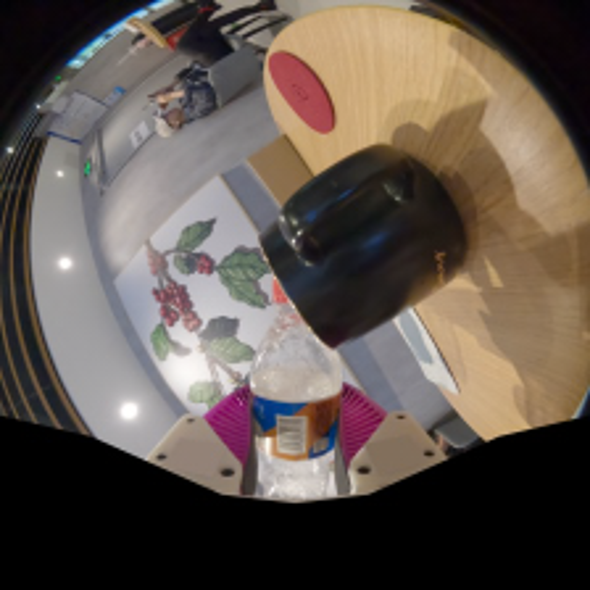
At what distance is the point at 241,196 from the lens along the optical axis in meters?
1.332

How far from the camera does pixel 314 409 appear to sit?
0.356ft

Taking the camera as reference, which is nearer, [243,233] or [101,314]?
[243,233]

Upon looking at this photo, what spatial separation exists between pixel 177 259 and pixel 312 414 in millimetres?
1499

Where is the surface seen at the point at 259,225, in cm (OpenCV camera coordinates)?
(-21.4, -41.3, 133.5)

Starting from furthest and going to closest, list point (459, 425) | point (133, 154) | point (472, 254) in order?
1. point (133, 154)
2. point (459, 425)
3. point (472, 254)

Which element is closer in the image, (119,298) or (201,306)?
(201,306)

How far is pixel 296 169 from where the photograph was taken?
35.4cm

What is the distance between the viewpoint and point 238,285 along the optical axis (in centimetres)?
132.5

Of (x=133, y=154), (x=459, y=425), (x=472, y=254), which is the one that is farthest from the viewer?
(x=133, y=154)

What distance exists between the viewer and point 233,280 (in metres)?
1.327

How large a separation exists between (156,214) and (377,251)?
5.861 ft

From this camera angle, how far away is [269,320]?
1.320 meters

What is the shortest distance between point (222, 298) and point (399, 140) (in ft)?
4.423

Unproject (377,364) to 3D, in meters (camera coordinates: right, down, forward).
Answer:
(0.519, 0.444, 1.333)

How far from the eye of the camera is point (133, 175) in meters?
1.415

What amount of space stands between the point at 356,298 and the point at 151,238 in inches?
67.12

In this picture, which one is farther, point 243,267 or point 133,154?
point 133,154

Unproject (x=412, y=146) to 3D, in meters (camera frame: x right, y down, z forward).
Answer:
(0.058, -0.073, 0.085)

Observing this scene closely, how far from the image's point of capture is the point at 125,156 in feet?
4.684

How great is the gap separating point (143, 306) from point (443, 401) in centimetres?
233.2

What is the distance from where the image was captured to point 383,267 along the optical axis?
0.085 metres

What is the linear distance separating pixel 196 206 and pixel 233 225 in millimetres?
311
